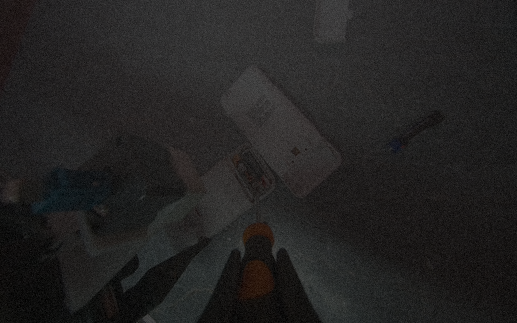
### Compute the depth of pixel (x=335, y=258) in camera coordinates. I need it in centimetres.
16.1 centimetres

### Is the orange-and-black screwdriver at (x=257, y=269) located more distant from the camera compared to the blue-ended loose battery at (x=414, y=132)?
no

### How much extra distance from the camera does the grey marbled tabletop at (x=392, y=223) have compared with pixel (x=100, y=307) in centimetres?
4.2 centimetres

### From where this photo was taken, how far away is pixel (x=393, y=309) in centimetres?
14.5 centimetres

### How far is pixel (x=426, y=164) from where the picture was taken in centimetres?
14.8 centimetres

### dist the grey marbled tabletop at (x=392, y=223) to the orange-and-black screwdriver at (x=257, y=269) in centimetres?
13.9 centimetres

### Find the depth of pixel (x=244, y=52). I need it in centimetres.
21.0 centimetres

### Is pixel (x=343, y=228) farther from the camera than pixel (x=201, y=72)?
no

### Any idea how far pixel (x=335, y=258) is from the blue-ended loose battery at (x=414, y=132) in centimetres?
11.7 centimetres

